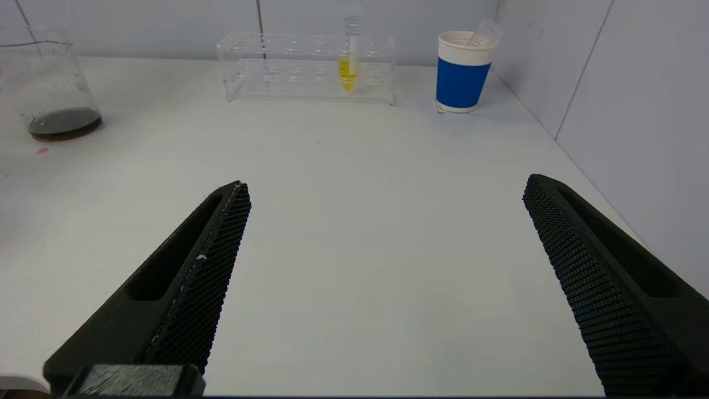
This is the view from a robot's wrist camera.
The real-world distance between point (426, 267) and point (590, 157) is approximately 243 mm.
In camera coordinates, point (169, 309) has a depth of 75 mm.
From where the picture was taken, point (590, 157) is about 386 mm away.
